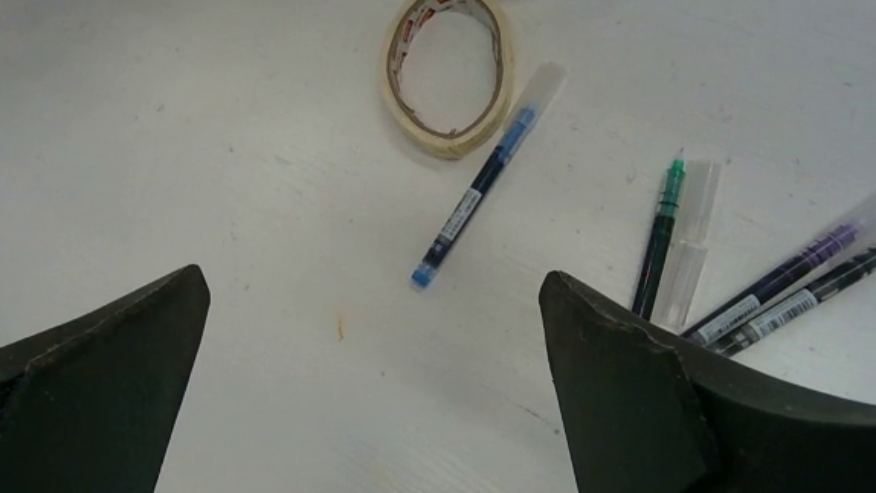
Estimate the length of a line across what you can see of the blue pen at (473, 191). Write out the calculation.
Actual size ≈ 14.4 cm
Opposite edges: (413, 282), (557, 66)
Size in pixels = √((557 - 413)² + (282 - 66)²) = 260 px
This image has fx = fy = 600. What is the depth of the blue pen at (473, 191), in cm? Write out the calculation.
Depth = focal length × actual size / size in pixels = 600 × 14.4 / 260 = 33.2 cm
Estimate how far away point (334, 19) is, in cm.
38.5
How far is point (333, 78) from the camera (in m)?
0.37
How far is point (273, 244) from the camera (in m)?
0.35
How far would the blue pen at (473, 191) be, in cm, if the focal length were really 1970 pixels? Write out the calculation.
Depth = focal length × actual size / size in pixels = 1970 × 14.4 / 260 = 109.1 cm
